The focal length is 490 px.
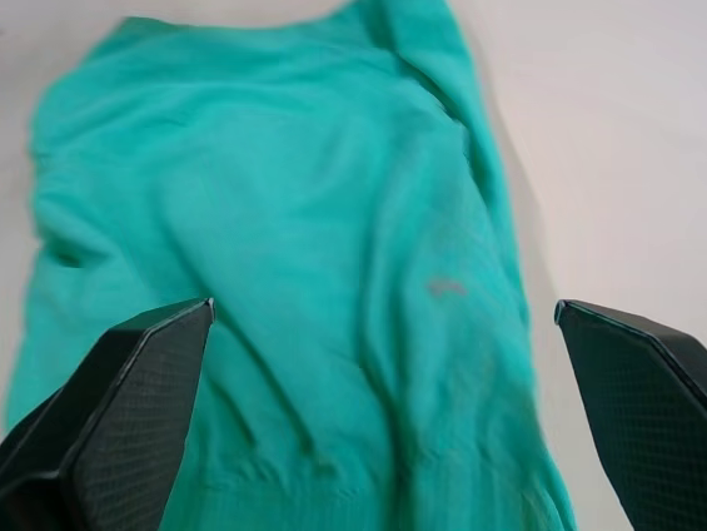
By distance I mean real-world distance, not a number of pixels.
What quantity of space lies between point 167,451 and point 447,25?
0.920ft

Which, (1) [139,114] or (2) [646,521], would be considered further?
(1) [139,114]

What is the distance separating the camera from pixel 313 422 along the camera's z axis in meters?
0.137

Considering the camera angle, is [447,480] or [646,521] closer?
[646,521]

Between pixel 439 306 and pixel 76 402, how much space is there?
11.2 cm

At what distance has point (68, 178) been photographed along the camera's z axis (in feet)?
0.721

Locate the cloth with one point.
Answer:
[297, 307]

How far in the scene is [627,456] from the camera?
7.7 centimetres

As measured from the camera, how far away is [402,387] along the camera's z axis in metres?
0.135

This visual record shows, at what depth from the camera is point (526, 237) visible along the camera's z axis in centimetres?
19.7

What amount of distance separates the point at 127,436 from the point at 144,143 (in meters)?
0.195

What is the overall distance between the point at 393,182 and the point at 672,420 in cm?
15.2

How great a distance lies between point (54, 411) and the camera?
0.203 ft

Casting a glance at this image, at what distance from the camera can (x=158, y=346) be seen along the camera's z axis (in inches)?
3.01

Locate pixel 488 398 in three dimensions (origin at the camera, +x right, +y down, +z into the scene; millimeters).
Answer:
(36, 35, 128)

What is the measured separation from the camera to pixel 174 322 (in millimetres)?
85

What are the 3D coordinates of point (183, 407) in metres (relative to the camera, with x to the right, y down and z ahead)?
(-0.031, 0.026, 0.088)
